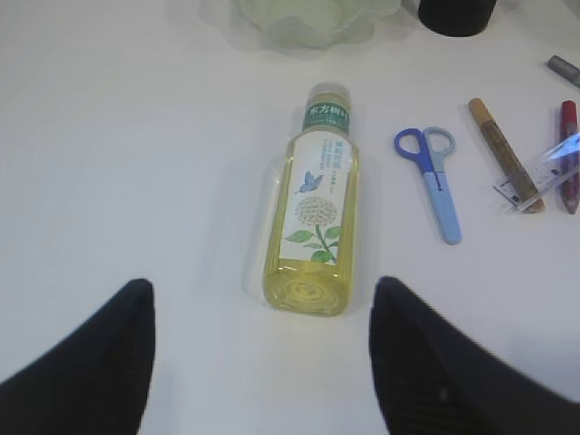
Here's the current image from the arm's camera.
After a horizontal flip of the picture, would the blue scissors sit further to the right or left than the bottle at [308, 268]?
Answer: Left.
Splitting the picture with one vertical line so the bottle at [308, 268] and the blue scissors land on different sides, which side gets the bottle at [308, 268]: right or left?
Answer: Left.
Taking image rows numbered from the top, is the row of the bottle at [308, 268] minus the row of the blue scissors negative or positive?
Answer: Positive.
